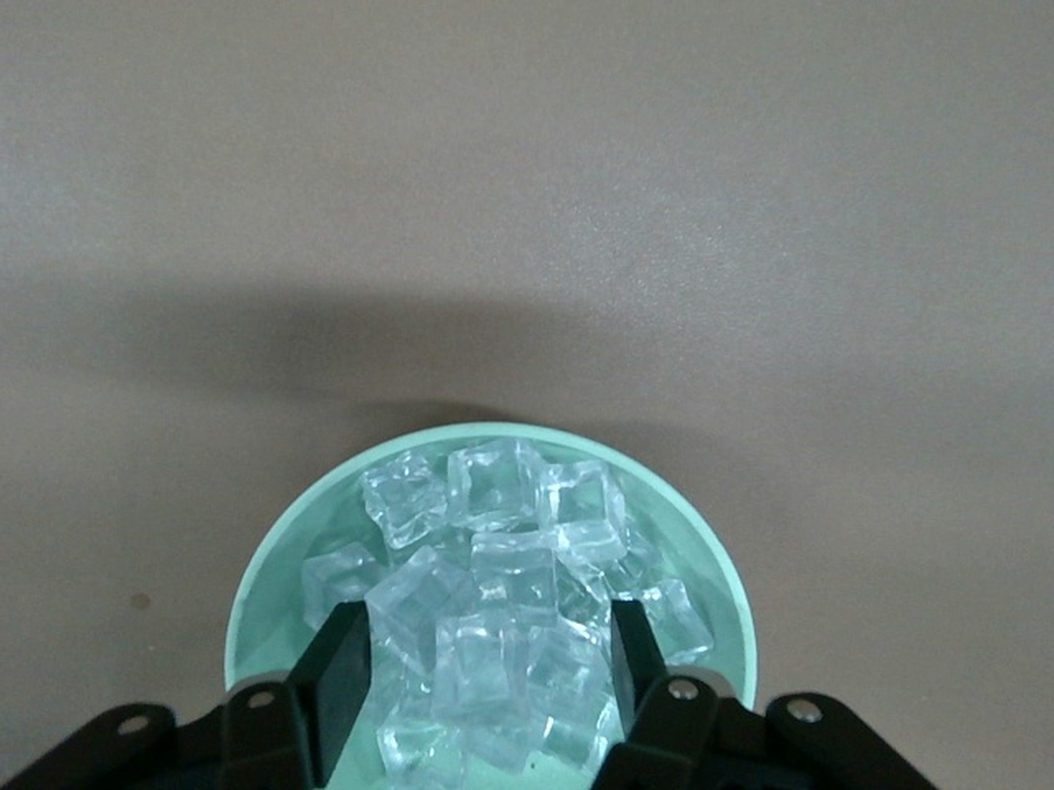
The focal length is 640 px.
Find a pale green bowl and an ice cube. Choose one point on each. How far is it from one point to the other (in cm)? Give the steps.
Pale green bowl: at (269, 634), depth ≈ 17.0 cm
Ice cube: at (335, 576), depth ≈ 17.6 cm
Difference across the image ≈ 2.1 cm
Depth difference = 17.6 - 17.0 = 0.6 cm
Distance = √(difference across the image² + depth difference²) = √(2.1² + 0.6²) = 2.2 cm
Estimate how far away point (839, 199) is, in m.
0.19
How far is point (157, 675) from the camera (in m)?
0.21
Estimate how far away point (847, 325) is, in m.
0.20
